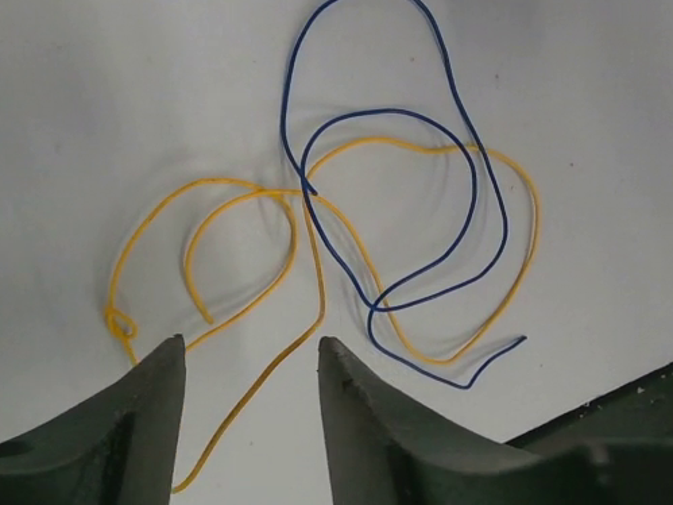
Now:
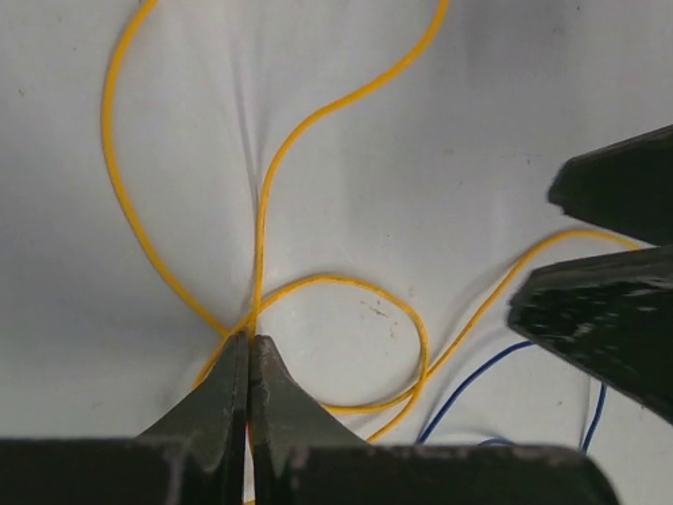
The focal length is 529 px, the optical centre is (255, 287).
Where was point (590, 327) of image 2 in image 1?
moved
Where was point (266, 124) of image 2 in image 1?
out of view
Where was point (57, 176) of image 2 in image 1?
out of view
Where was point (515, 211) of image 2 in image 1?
out of view
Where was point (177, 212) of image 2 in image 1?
out of view
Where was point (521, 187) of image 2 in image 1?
out of view
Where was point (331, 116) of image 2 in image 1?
out of view
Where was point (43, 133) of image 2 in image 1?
out of view
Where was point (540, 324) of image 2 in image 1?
moved
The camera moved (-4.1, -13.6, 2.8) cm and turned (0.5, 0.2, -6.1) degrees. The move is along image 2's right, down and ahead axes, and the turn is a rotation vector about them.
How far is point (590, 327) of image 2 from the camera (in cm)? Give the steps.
Match in image 1: it moved, so can't triangulate
Estimated depth: about 9.6 cm
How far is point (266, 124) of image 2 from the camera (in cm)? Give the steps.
Match in image 1: out of view, so can't triangulate
Estimated depth: about 14.8 cm
